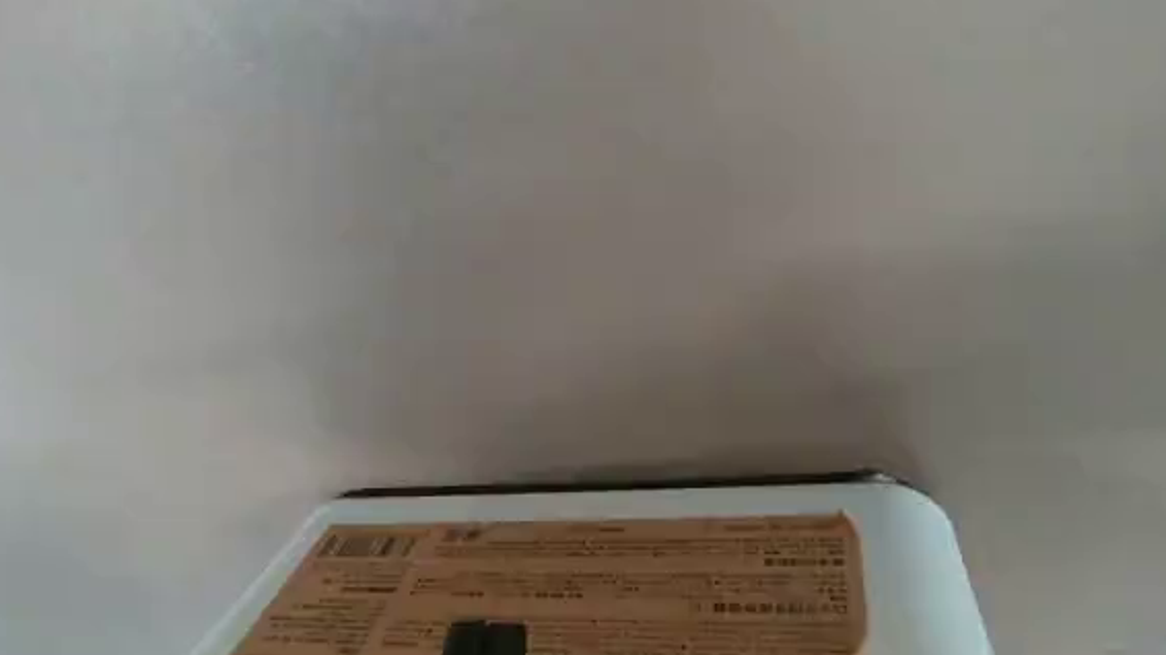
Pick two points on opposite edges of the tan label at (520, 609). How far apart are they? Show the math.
Physical span ≈ 15.2 cm
Endpoints: (266, 609), (864, 609)
Span in pixels = 864 - 266 = 598 px
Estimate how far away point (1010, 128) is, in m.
0.166
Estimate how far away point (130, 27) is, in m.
0.207
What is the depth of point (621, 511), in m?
0.229
